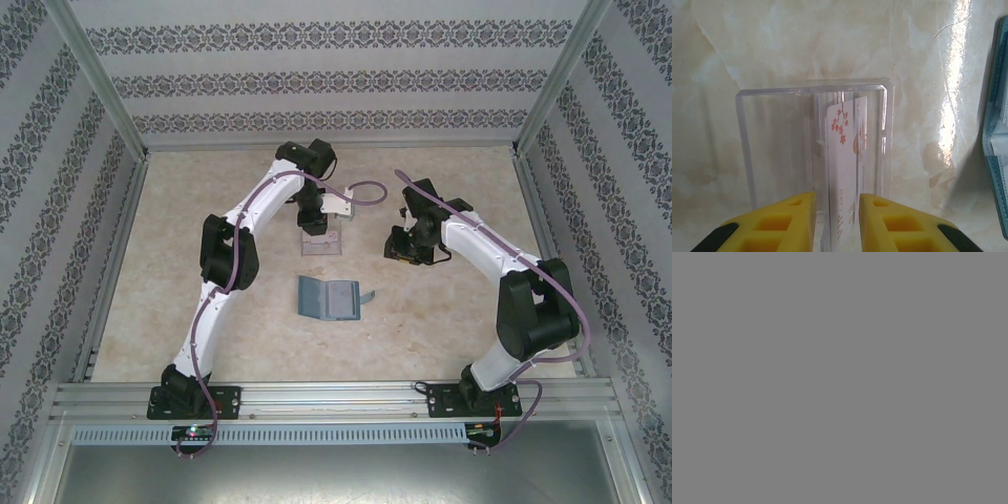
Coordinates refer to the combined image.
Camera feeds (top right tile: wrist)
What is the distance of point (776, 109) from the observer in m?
0.147

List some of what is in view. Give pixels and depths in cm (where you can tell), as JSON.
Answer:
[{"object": "credit card", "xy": [848, 152], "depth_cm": 11.8}, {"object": "clear box", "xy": [777, 92]}]

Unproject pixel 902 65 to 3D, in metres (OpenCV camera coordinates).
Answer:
(0.046, -0.043, 0.144)

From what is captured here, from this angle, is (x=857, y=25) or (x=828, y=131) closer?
(x=828, y=131)

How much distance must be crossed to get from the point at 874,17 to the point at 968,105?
0.094 metres

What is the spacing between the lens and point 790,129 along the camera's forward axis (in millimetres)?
152

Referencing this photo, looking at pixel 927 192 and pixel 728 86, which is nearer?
pixel 728 86

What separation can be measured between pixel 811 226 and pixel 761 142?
0.089m

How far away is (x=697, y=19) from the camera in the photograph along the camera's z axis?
0.131 m

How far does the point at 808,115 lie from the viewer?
150 millimetres

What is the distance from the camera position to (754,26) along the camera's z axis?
0.133 m

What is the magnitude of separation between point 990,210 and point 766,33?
8.96 inches

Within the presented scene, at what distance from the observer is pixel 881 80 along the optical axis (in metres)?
0.146

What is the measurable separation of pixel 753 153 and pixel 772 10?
100 millimetres

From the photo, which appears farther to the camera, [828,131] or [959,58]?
[959,58]

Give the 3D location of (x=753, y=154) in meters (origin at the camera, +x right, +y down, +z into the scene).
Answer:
(-0.062, 0.020, 0.155)

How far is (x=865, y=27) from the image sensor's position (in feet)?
0.448

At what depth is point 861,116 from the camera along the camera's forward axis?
135mm
